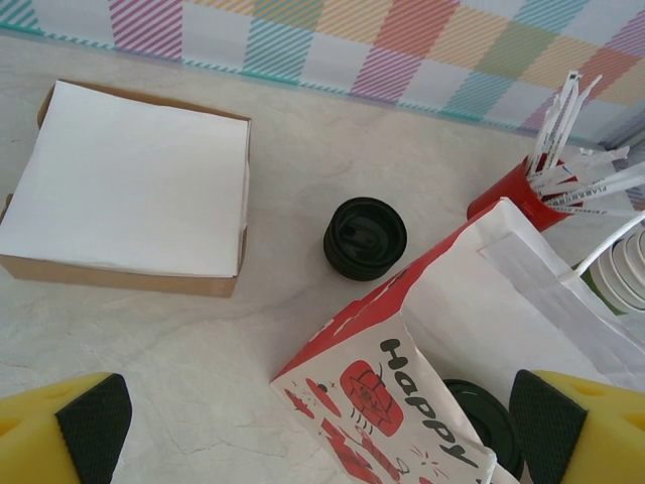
**Question:** If the photo were rotated a quarter turn counterclockwise, would the white-topped cardboard box @ (128, 201) end up nearer the bottom or top?
1) top
2) bottom
**Answer:** 2

**Question:** Which edge of the round black lid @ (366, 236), right or left as the camera sees it, should a person grab to hold it at the end farthest from the gripper?
1) right
2) left
**Answer:** 1

